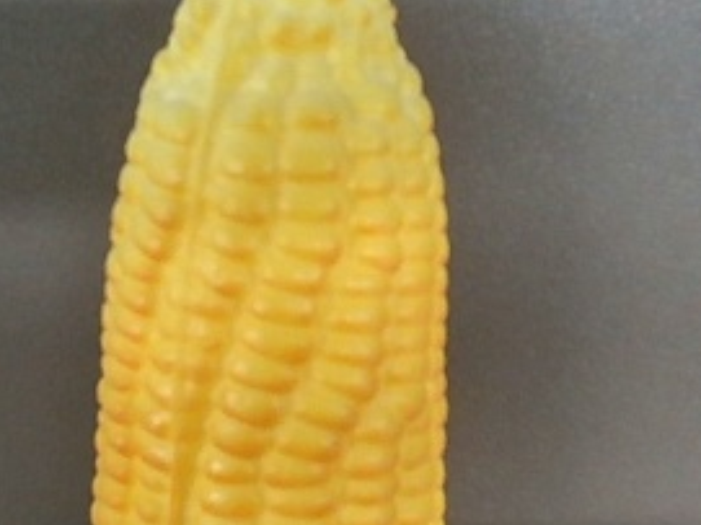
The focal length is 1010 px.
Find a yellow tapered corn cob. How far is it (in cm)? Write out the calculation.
Position in the image: (270, 428)
Opposite edges: (103, 346), (442, 350)
Apparent size = sqrt((442 - 103)^2 + (350 - 346)^2) = 339 px
Physical size ≈ 4.1 cm
Depth = focal length * physical size / apparent size = 1010 * 4.1 / 339 = 12.2 cm
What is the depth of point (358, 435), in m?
0.116
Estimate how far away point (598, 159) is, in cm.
14.6
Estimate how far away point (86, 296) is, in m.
0.154
